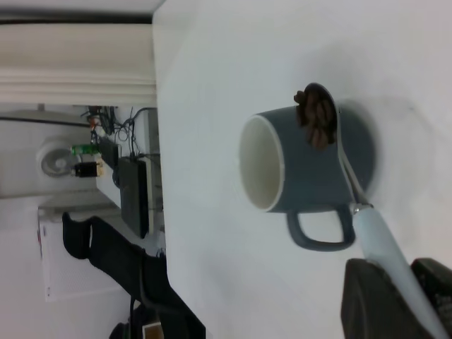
Would the cup make it through a 15 centimetres-wide passage?
Yes.
Could you estimate how far the cup is from the camera, in cm? No need to be exact. Spell it out.
Thirty-one centimetres.
